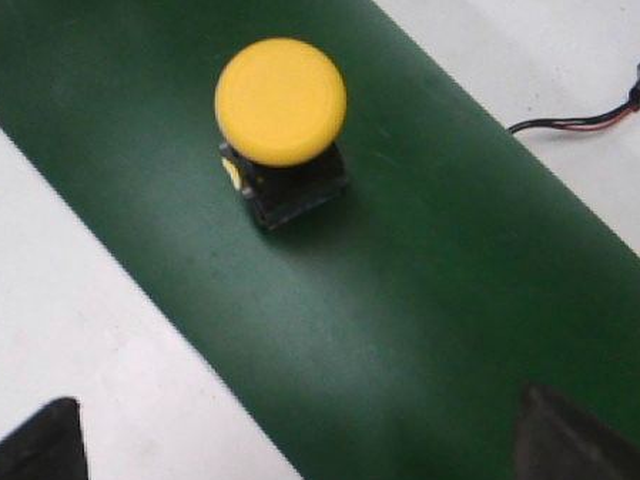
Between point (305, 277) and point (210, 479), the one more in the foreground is point (305, 277).
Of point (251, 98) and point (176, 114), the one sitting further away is point (176, 114).
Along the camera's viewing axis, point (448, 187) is 0.276m out.
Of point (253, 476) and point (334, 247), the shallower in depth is point (334, 247).
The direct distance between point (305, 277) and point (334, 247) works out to 0.016m.
